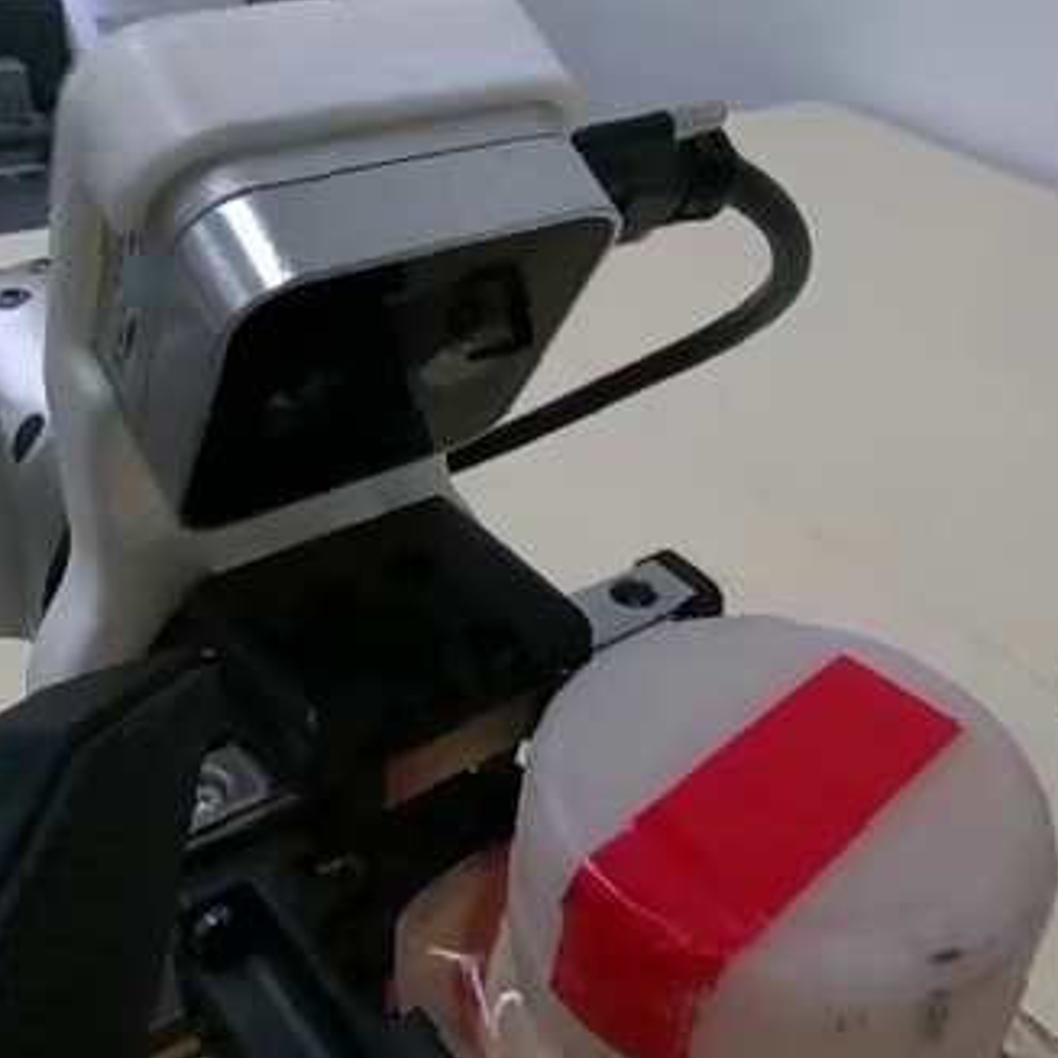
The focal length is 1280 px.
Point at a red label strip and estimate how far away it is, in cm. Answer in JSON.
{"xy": [700, 875], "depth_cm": 8.3}
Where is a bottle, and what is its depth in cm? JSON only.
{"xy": [726, 988], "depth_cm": 7.9}
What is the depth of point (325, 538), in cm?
14.7
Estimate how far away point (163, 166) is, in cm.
10.0
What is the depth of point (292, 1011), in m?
0.122
